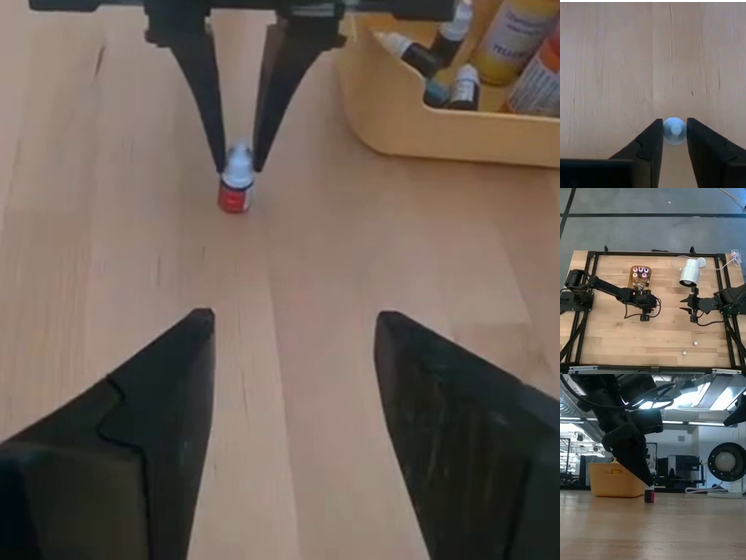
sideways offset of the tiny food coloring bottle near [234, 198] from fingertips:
0.6 inches left.
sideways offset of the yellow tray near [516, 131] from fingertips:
5.6 inches right.
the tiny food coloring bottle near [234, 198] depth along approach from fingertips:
7.6 inches.
